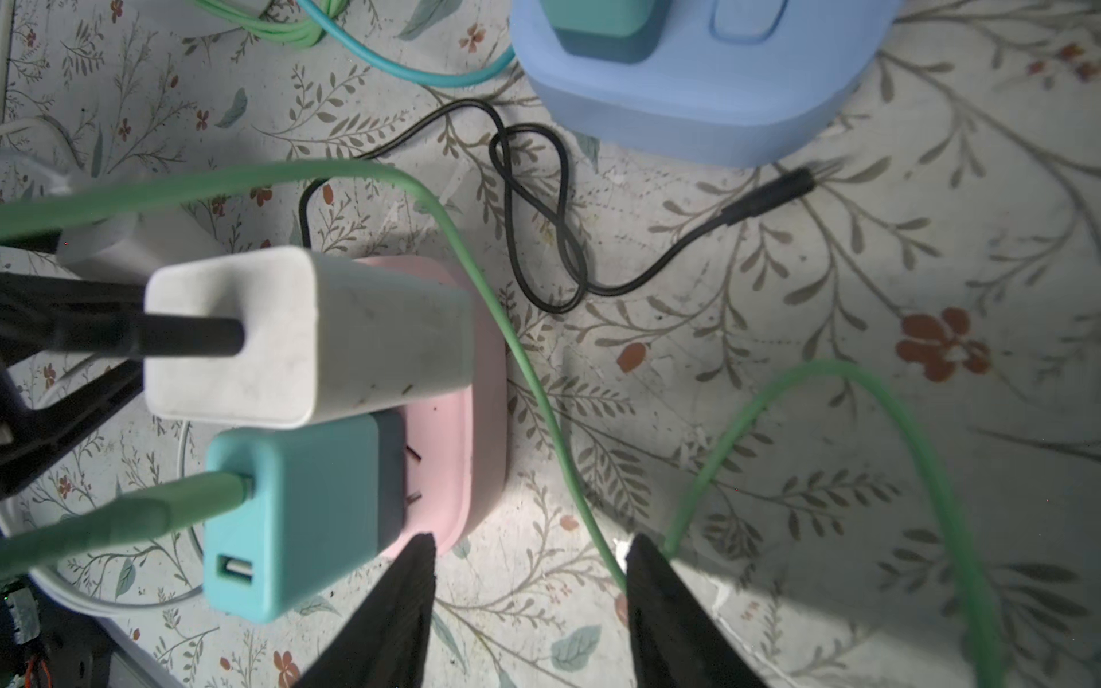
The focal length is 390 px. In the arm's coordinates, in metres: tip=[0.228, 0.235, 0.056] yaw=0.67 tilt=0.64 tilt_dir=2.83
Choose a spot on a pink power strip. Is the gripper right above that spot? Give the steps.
Pink power strip: at (456, 426)
Going straight down, the gripper lands at: (577, 494)
Offset right in the image: about -0.031 m
Offset up in the image: about 0.025 m
Image right, in the arm's axes = (cos(yaw), sin(yaw)) = (cos(0.67), sin(0.67)) = (0.784, 0.621)
Image up, in the arm's axes = (-sin(yaw), cos(yaw)) = (-0.621, 0.784)
Move = offset right * image right + offset up * image up = -0.031 * (0.784, 0.621) + 0.025 * (-0.621, 0.784) = (-0.040, 0.000) m
Goal = tip + move = (0.228, 0.235) + (-0.040, 0.000) = (0.188, 0.235) m
Distance to move = sqrt((-0.040)^2 + 0.000^2) = 0.040 m
Lined up (within 0.02 m)? 0.040 >= 0.02, so no
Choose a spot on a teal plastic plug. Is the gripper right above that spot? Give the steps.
Teal plastic plug: at (319, 519)
Going straight down, the gripper lands at: (577, 494)
Offset right in the image: about -0.049 m
Offset up in the image: about 0.007 m (measured parallel to the ground, though from here the point appears below the landing spot)
Image right, in the arm's axes = (cos(yaw), sin(yaw)) = (cos(0.67), sin(0.67)) = (0.784, 0.621)
Image up, in the arm's axes = (-sin(yaw), cos(yaw)) = (-0.621, 0.784)
Move = offset right * image right + offset up * image up = -0.049 * (0.784, 0.621) + 0.007 * (-0.621, 0.784) = (-0.043, -0.025) m
Goal = tip + move = (0.228, 0.235) + (-0.043, -0.025) = (0.185, 0.210) m
Distance to move = sqrt((-0.043)^2 + (-0.025)^2) = 0.050 m
Lined up (within 0.02 m)? 0.050 >= 0.02, so no
